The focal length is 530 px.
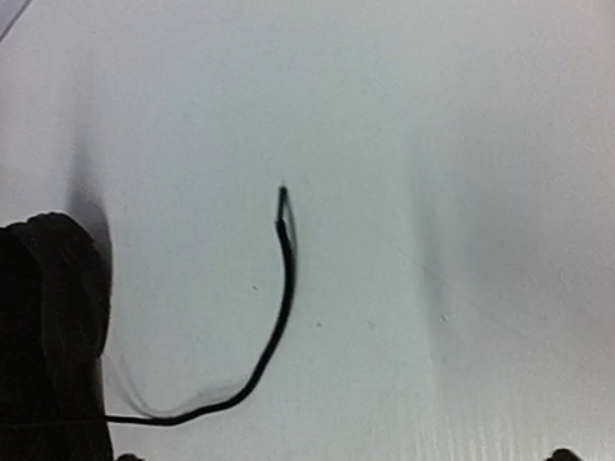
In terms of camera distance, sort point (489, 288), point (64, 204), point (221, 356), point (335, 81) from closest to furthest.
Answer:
1. point (489, 288)
2. point (335, 81)
3. point (221, 356)
4. point (64, 204)

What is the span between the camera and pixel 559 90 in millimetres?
163

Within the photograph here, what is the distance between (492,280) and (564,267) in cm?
2.6

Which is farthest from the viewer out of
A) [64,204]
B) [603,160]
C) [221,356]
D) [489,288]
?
[64,204]

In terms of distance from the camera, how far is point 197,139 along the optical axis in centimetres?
29.1

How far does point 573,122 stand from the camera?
159 mm

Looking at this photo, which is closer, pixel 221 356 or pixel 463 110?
pixel 463 110

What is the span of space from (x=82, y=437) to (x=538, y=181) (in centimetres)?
32.2

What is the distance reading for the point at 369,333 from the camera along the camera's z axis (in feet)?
0.678

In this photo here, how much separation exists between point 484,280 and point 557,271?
0.027 meters

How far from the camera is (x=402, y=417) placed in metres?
0.193

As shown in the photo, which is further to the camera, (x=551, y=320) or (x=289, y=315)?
(x=289, y=315)

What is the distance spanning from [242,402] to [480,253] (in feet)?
0.465

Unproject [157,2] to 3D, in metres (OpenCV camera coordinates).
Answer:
(-0.109, -0.162, 0.342)

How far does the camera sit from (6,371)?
288 millimetres

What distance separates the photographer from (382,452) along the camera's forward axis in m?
0.198

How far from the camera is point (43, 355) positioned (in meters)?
0.307

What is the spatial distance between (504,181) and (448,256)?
34 mm

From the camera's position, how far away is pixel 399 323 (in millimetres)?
198

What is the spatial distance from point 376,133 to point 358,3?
0.212ft

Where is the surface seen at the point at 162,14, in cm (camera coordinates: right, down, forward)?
(-10.3, -14.9, 33.5)

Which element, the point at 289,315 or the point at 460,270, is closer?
the point at 460,270

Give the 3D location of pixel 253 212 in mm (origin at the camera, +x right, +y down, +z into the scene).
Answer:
(-26, -9, 255)
